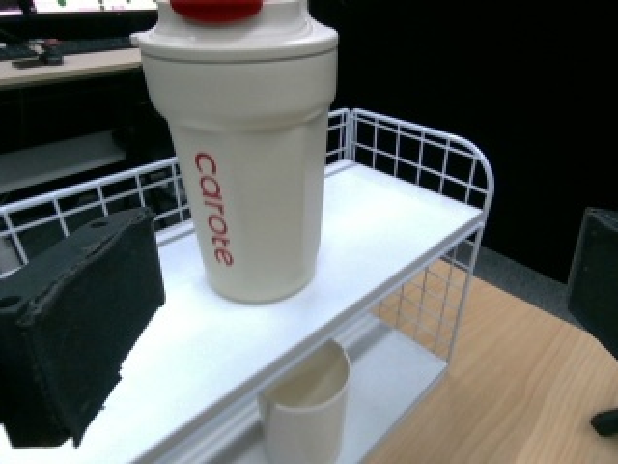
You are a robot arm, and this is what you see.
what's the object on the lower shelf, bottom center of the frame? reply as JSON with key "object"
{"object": "cream open cup"}

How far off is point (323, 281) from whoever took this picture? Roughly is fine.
10 inches

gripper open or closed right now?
The gripper is open, with its two dark fingers wide apart.

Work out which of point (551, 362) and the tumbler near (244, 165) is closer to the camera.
the tumbler near (244, 165)

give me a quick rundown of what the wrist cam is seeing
A white two-level rack with wire grid sides sits on a wood-look table, with cream-colored drinkware on both levels. Dark gripper fingers show at the left and right edges. The background is mostly dark, with part of another desk at the upper left.

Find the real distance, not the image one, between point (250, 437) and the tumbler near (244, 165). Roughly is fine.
11 inches

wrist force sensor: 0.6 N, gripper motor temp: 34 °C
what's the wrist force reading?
The wrist force sensor reads 0.6 N.

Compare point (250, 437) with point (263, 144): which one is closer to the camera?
point (263, 144)

